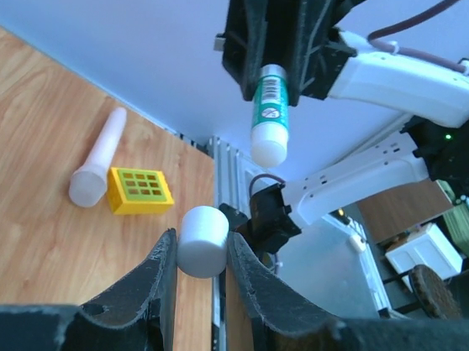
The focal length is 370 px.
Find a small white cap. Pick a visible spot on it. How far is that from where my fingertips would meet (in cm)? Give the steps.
Where the fingertips would meet: pixel (203, 238), depth ≈ 14.9 cm
Small white cap: pixel (206, 225), depth ≈ 13.4 cm
Forward = object depth - fingertip depth = 13.4 - 14.9 = -1.5 cm
Right of the fingertips ≈ 0.1 cm
Down from the fingertips ≈ -0.7 cm
Straight-line distance = sqrt(forward^2 + right^2 + down^2) = sqrt((-1.5)^2 + 0.1^2 + (-0.7)^2) = 1.7 cm
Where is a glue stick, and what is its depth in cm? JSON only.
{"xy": [87, 188], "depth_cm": 48.4}
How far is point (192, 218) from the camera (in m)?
0.139
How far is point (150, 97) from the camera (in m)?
0.796
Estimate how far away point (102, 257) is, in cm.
48.1
